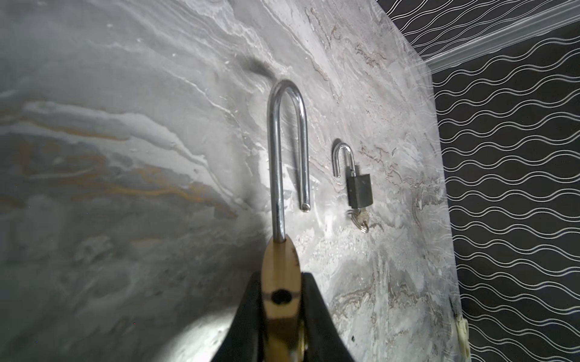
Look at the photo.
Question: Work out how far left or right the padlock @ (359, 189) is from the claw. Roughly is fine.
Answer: 7 cm right

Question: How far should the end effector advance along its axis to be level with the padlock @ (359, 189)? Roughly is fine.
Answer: 10 cm

